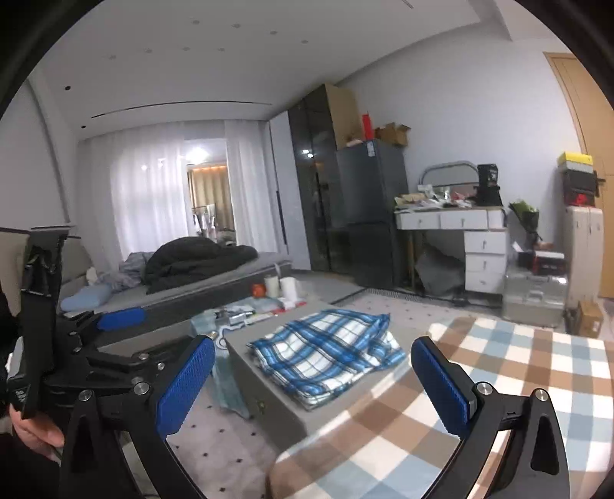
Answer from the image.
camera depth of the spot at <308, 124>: 244.7 cm
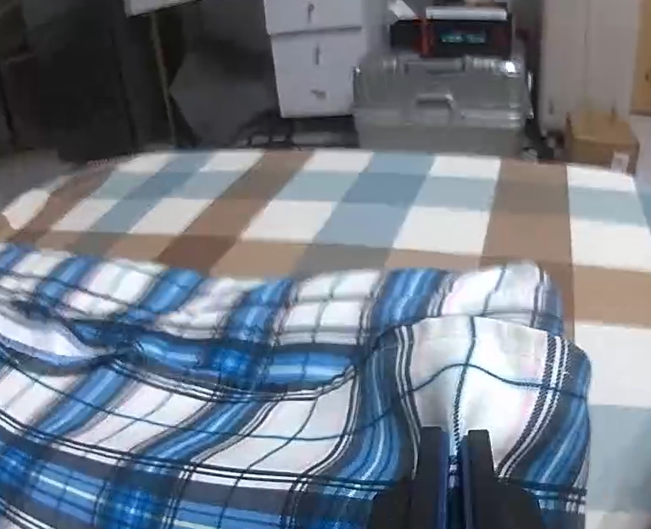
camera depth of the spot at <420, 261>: 33.4 cm
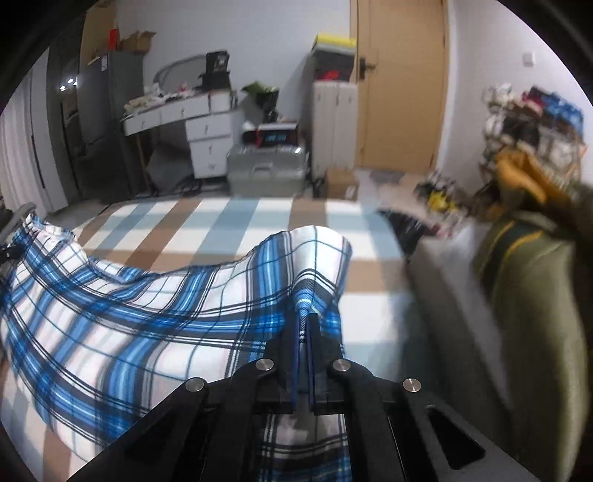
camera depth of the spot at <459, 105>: 128.9 cm
